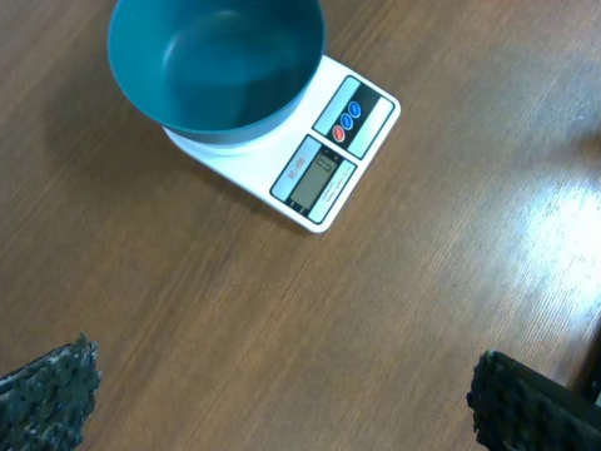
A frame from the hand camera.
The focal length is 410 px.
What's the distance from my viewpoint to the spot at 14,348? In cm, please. Its depth is about 36 centimeters.
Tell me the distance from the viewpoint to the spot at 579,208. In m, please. I'd estimate 0.39 meters.
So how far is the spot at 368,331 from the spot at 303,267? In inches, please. That's roughly 3 inches.
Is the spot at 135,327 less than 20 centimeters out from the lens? Nope
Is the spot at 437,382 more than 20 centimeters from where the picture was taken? Yep
